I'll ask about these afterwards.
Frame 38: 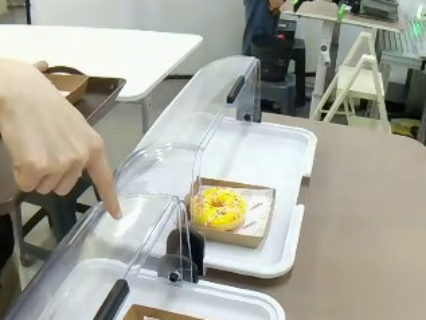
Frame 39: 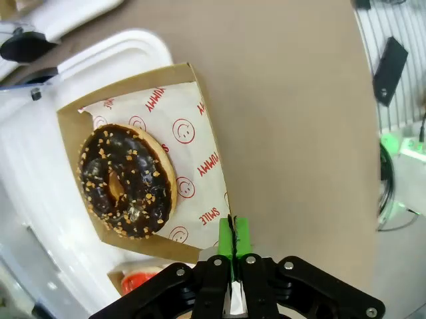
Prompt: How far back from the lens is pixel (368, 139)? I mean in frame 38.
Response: roughly 105.6 centimeters

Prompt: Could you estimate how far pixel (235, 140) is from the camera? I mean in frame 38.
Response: roughly 100.8 centimeters

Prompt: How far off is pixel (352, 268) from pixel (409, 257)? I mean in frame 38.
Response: roughly 10.5 centimeters

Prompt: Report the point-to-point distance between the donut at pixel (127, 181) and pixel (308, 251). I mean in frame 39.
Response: roughly 31.3 centimeters

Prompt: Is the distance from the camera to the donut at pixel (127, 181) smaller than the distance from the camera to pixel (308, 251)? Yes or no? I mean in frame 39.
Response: yes

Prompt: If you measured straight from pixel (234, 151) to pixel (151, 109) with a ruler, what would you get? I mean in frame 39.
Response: roughly 14.9 centimeters

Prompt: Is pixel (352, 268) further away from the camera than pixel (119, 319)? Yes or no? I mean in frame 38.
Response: yes

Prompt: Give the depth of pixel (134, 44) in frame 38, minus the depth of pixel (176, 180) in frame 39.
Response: 141.1 centimeters

